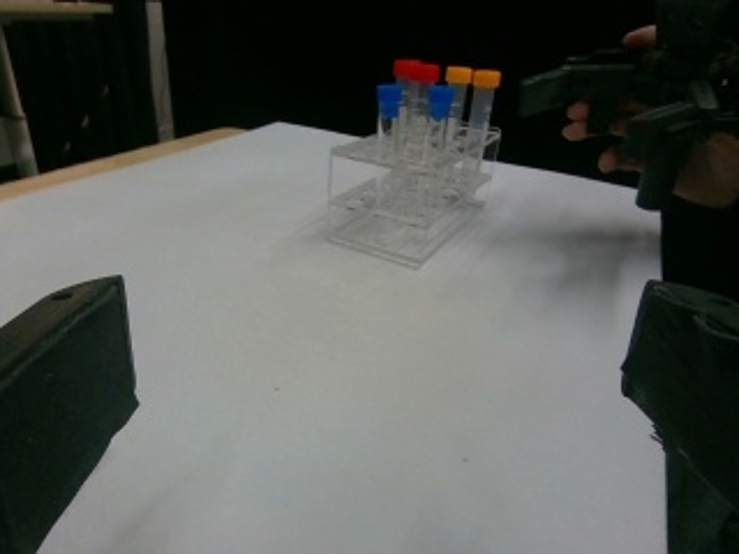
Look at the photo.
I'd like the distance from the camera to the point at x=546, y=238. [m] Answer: ~0.429 meters.
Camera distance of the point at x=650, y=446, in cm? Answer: ~23.1 centimeters.
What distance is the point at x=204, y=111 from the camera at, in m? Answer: ~1.520 meters.
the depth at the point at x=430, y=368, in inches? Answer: ~10.4 inches.
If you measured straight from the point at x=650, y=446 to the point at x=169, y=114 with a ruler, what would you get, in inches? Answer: ~114.0 inches.
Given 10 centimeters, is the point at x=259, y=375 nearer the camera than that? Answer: No.
